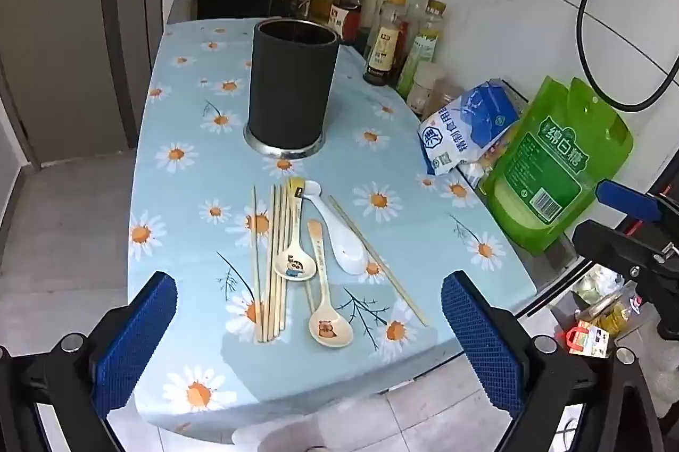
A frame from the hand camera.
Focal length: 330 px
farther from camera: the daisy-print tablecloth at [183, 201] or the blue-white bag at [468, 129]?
The blue-white bag is the farther one.
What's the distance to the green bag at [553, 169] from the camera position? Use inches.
Roughly 13.4 in from the viewpoint.
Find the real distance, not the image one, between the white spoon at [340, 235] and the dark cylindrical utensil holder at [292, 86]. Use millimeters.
About 180 mm, straight-line.
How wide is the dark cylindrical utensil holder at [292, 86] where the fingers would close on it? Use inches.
About 4.0 in.
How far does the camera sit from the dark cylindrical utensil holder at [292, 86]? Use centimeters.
I'd estimate 37.7 cm.
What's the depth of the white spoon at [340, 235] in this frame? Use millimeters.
Roughly 344 mm.
